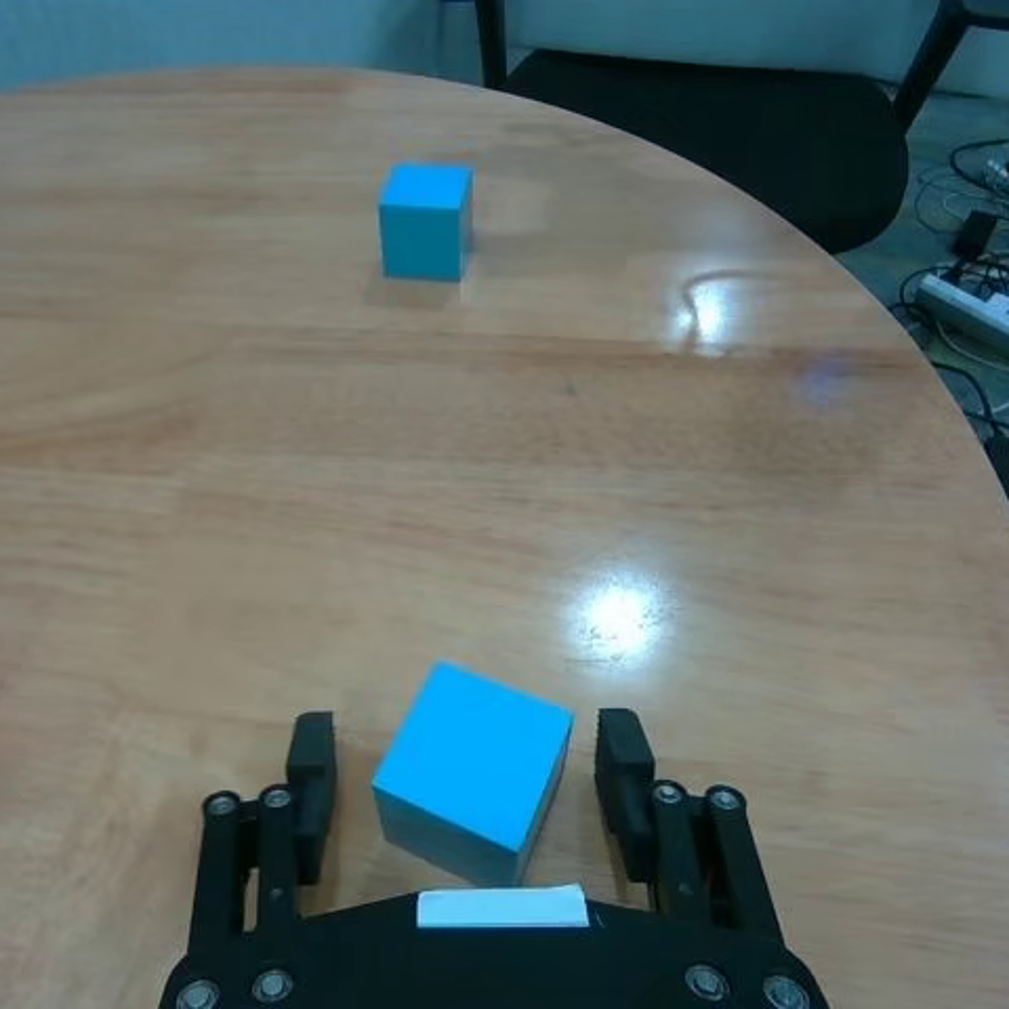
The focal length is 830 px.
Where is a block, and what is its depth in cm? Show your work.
Position in the image: (471, 768)
Endpoints: (391, 745), (546, 805)
Size in pixels = √((546 − 391)² + (805 − 745)²) = 166 px
True size ≈ 3.0 cm
Distance from the camera = focal length × true size / size in pixels = 830 × 3.0 / 166 = 15.0 cm
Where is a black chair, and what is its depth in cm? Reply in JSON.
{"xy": [740, 108], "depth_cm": 106.9}
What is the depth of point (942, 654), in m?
0.196
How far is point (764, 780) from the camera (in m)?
0.179
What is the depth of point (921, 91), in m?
1.039
